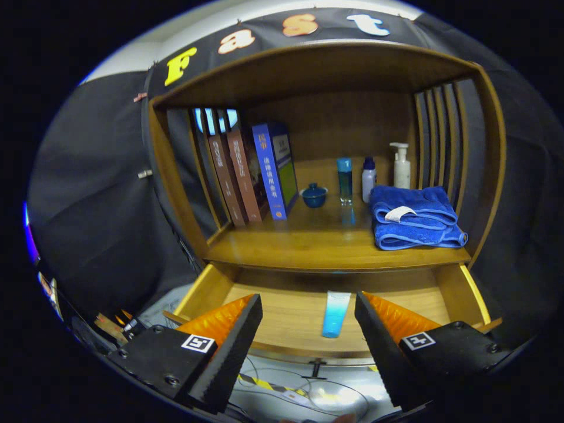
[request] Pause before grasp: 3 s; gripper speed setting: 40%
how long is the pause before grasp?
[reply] The pause before grasp is 3 s.
[request] How much extra depth does pixel x=307, y=147 have over the white pump bottle near x=402, y=166? Answer in a sentence.
[reply] The depth offset of pixel x=307, y=147 relative to the white pump bottle near x=402, y=166 is 0.154 metres.
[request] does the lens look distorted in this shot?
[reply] Yes, it's a strong fisheye view with curved edges and dark corners.
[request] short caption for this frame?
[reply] Gripper facing a wooden shelf and drawer
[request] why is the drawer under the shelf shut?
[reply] It isn't shut; the drawer is pulled open.
[request] is the small blue lidded cup near x=314, y=195 further away than 0.3 metres from cam
[reply] yes
